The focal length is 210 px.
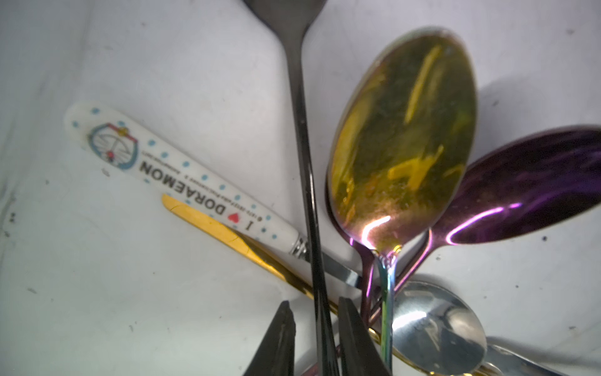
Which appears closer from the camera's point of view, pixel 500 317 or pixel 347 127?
pixel 347 127

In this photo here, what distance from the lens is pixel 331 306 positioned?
95mm

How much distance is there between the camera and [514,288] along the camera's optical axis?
0.098m

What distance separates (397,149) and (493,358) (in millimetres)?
126

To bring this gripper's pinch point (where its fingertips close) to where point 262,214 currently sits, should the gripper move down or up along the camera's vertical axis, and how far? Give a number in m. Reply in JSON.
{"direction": "up", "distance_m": 0.041}

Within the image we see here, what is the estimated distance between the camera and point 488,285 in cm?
9.7

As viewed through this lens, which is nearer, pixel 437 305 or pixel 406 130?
pixel 406 130

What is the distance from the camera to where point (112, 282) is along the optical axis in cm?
9.1

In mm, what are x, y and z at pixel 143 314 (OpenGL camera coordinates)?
(-78, -55, -98)

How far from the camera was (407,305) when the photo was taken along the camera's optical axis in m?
0.095

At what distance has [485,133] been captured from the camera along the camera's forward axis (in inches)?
2.93

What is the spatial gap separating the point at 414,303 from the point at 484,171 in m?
0.060

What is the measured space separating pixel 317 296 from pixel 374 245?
1.21 inches

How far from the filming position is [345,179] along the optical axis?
6.6cm

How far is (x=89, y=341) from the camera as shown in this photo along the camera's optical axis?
4.01 inches

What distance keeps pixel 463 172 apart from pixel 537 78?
0.038 m

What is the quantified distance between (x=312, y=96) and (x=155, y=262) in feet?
0.297

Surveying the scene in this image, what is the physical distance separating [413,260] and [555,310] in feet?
0.270

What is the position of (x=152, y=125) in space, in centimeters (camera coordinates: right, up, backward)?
(-5.4, 2.0, -7.1)

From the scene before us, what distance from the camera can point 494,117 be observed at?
0.238ft

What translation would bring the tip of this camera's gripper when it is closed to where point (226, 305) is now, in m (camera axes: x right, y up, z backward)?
(-0.039, -0.001, -0.003)

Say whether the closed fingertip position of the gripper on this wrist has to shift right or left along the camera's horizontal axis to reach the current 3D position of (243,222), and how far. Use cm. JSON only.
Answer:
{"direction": "left", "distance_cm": 2.7}

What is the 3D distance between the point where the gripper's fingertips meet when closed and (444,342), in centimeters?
6.7

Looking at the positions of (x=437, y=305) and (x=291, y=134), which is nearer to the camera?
(x=291, y=134)

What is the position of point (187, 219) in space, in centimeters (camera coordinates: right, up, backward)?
(-4.8, -1.1, -8.1)
